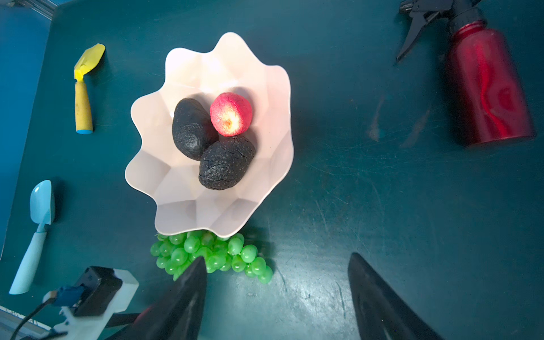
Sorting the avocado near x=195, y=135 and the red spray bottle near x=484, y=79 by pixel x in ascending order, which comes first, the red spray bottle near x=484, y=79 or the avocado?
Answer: the avocado
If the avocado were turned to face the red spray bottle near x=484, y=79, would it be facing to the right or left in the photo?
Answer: right
